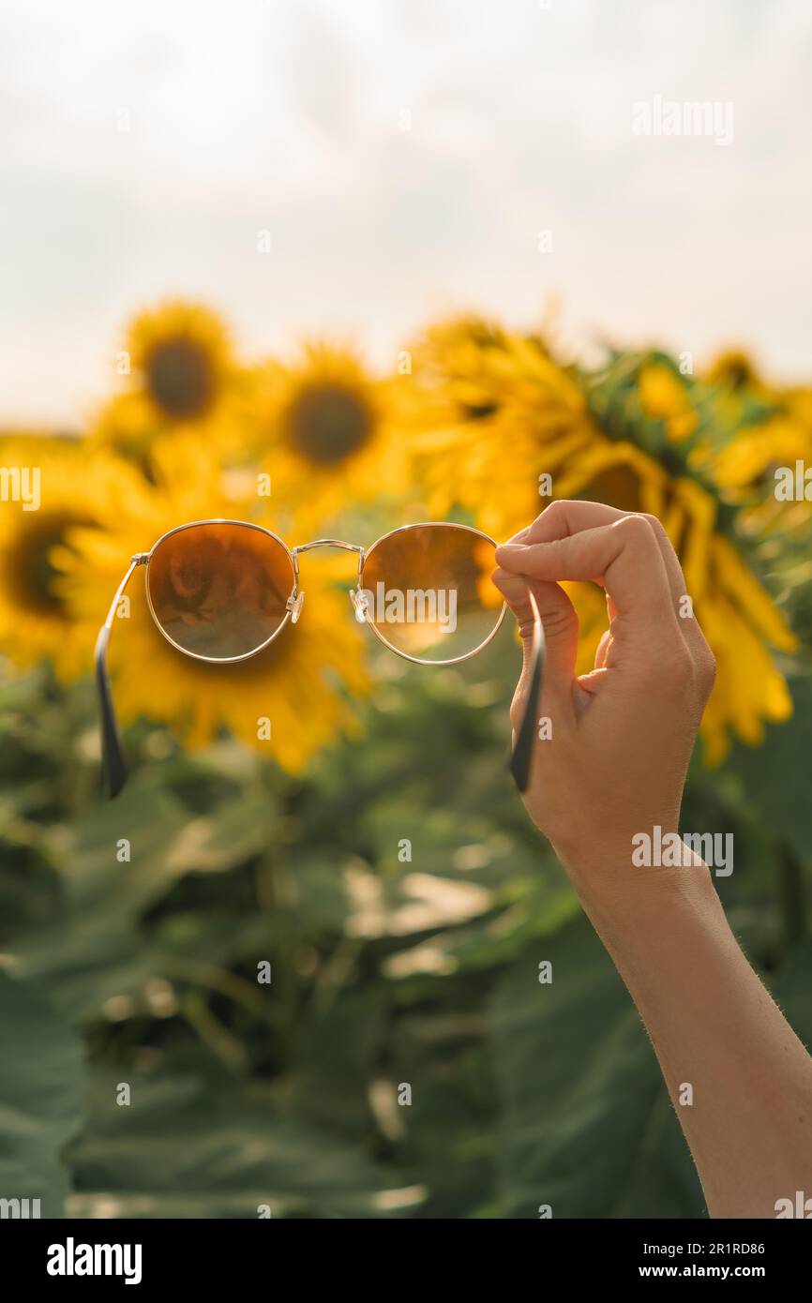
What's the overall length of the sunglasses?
About 161mm, I think.
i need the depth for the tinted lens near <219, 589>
The depth is 514mm.
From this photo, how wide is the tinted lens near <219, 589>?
Probably around 52mm.
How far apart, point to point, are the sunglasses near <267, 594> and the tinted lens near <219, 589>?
Somewhere around 19mm.
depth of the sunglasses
I'd say 518mm.
